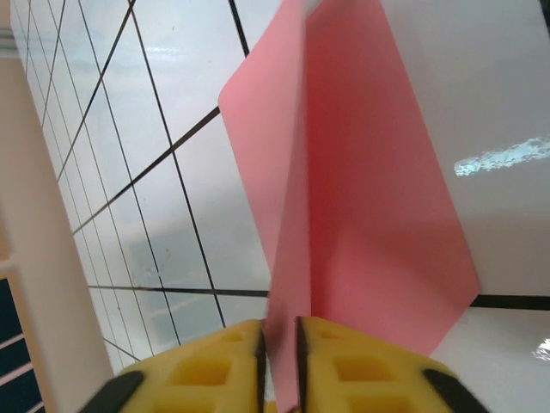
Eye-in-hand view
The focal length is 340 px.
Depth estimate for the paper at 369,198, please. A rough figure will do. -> About 12 centimeters
